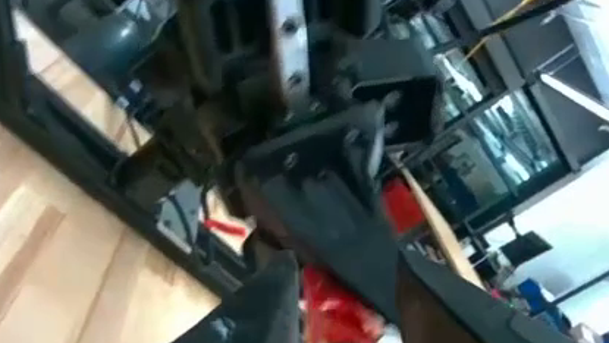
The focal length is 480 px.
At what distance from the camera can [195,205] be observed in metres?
0.54

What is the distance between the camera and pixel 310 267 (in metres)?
0.16

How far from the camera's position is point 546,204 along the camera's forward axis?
4.40 m

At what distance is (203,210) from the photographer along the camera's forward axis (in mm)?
555

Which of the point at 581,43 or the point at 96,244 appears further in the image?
the point at 581,43

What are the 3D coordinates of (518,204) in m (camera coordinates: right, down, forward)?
(2.050, 0.316, 4.492)

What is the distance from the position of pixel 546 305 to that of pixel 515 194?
1.08 m

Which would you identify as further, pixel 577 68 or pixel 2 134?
pixel 577 68

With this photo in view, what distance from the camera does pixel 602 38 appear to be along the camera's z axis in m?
3.94

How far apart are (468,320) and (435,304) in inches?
0.44

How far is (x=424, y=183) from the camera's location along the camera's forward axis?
4659 mm

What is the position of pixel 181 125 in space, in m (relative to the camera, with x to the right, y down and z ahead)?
(-0.110, -0.041, 0.432)

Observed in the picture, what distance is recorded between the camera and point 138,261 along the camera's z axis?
46.3cm

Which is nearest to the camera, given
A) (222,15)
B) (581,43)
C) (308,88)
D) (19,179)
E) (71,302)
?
(222,15)

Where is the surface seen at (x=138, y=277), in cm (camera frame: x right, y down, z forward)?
(-15.6, 10.1, 44.8)

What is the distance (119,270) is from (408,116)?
321 mm

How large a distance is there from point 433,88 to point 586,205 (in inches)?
187.55

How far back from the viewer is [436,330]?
0.08 metres

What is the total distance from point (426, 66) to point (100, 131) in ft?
1.29

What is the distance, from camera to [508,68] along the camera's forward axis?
168.79 inches

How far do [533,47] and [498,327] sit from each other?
4729 millimetres

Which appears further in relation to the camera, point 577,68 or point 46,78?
point 577,68

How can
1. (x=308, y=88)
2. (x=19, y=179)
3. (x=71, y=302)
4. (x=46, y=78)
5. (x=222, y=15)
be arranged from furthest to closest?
(x=46, y=78) → (x=19, y=179) → (x=71, y=302) → (x=308, y=88) → (x=222, y=15)
